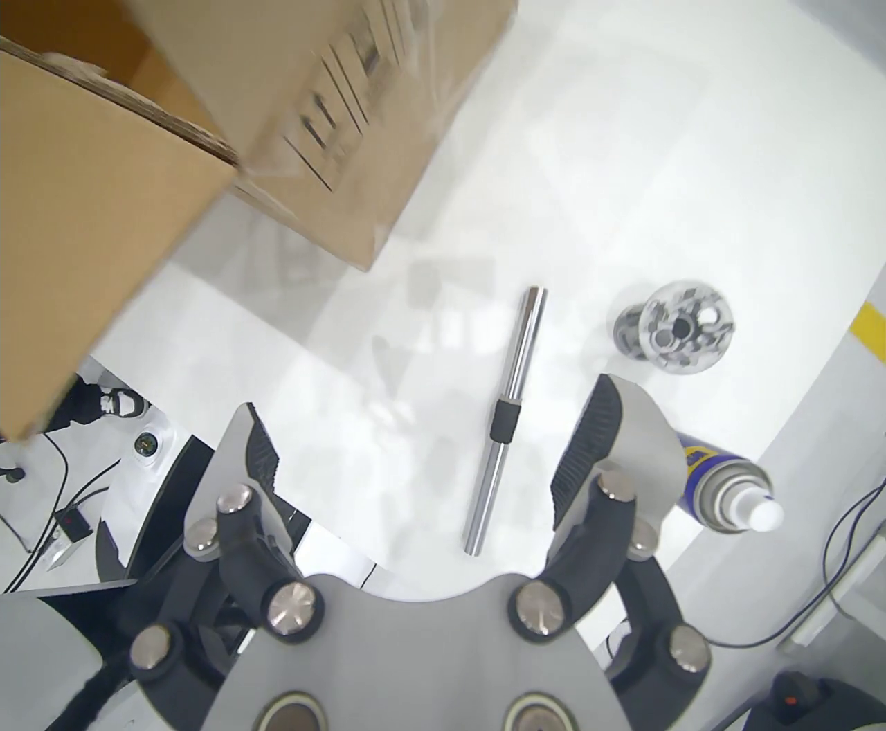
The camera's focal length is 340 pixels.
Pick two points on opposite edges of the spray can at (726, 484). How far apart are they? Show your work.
Actual size ≈ 4.2 cm
Edges: (710, 528), (738, 456)
Size in pixels = √((738 − 710)² + (528 − 456)²) = 77 px
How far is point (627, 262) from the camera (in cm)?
25.6
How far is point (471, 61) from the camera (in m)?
0.22
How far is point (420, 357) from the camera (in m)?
0.28
